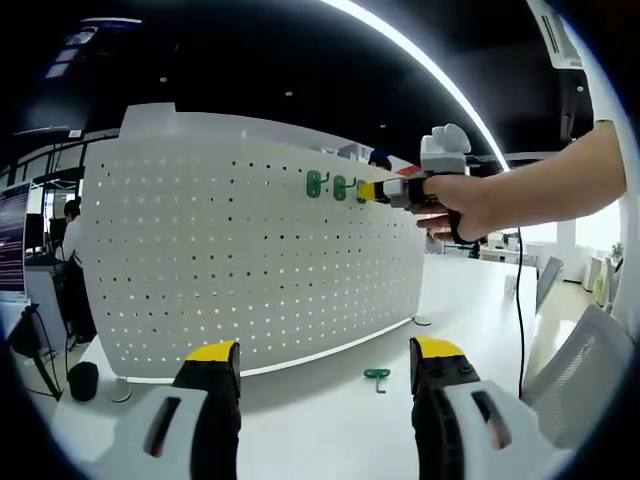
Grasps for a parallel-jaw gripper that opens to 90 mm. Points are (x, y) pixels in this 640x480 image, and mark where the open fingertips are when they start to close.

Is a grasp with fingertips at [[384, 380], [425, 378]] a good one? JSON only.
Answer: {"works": false, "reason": "finger_hits_object"}

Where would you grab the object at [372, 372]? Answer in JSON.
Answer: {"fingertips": [[355, 376], [396, 375]]}

